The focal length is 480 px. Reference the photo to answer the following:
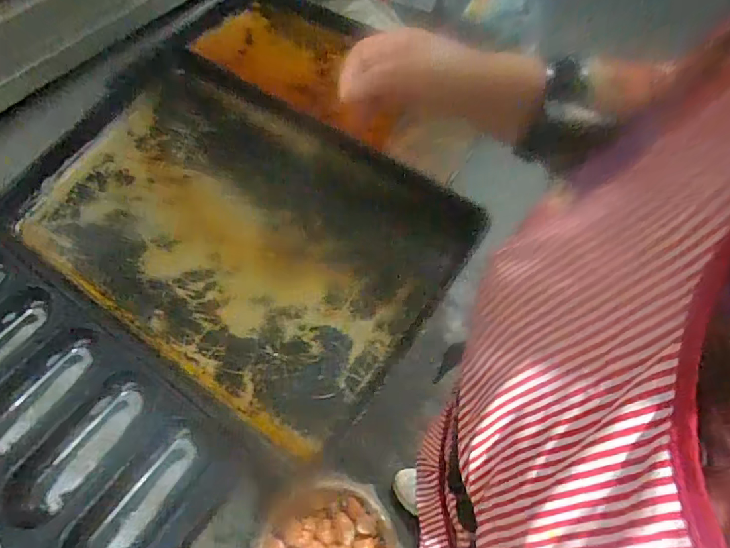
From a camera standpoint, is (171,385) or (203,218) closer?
(171,385)

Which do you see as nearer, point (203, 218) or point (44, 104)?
point (203, 218)

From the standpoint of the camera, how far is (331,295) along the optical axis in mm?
641

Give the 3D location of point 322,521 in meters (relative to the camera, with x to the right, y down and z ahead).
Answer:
(-0.089, 0.506, 0.984)

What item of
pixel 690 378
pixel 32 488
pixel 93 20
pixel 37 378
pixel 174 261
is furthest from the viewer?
pixel 93 20

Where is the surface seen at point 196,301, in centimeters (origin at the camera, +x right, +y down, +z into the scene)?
(-22.9, 3.7, 63.9)

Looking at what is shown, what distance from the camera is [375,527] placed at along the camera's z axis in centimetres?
96.3

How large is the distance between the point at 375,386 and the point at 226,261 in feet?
0.873

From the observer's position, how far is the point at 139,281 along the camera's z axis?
65.6cm

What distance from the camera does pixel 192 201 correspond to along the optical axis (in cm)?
69.2

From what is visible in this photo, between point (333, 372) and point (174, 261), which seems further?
point (174, 261)

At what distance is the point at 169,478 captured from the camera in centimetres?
53.9

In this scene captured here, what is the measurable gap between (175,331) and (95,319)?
0.107m

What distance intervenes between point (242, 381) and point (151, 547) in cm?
19.6

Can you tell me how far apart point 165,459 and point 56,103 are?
77.4 cm

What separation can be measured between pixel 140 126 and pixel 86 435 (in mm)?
473

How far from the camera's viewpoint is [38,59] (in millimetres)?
858

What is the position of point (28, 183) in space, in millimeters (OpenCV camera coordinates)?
(-506, -135, 693)

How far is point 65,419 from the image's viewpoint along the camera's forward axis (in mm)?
537

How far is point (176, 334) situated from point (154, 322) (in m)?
0.036

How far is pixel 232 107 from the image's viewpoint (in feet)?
2.356

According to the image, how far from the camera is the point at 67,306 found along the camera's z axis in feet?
2.007

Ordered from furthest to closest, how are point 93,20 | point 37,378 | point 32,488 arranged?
point 93,20, point 37,378, point 32,488
